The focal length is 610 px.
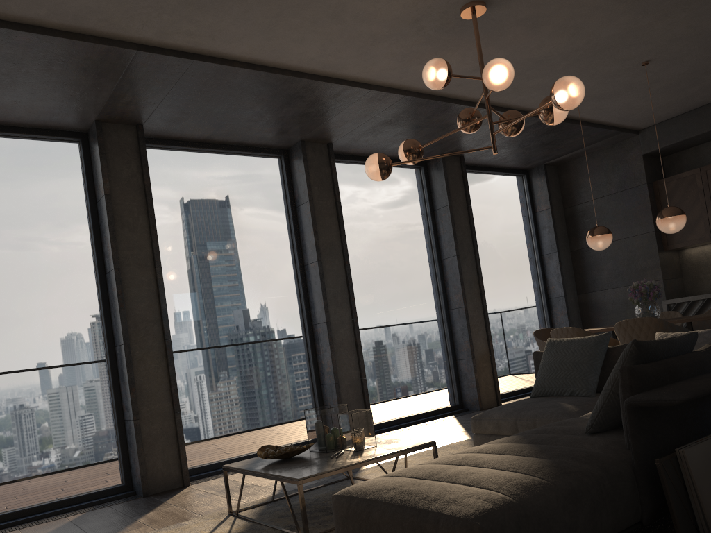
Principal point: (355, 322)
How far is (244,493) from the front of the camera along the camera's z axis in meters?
4.39

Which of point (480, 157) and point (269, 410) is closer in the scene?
point (269, 410)

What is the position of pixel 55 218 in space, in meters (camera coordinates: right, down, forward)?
(-2.40, -0.83, 4.91)

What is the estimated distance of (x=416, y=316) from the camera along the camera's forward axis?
7.02 metres

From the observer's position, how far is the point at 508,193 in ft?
27.0

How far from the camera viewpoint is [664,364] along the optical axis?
2.58m

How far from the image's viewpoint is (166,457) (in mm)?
4929

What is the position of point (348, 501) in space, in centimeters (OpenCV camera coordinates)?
(-3, 72, 245)

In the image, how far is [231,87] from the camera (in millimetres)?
4663

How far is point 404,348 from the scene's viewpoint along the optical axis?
6.86m

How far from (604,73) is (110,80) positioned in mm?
4198

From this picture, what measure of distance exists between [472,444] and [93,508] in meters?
2.95

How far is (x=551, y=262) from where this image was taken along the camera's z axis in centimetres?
829

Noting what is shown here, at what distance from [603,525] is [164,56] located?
378 cm

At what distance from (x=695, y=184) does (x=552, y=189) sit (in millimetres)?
1761

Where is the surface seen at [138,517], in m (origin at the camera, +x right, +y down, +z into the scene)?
(-1.45, 1.30, 4.10)

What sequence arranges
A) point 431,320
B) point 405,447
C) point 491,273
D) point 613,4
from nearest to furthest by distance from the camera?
point 405,447, point 613,4, point 431,320, point 491,273

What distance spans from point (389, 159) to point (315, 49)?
101 cm

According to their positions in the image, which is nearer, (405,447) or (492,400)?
(405,447)

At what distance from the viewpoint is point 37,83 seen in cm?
418

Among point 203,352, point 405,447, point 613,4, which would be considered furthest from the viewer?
point 203,352

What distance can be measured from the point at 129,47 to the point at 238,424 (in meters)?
3.20

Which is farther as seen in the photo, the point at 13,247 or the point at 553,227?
the point at 553,227
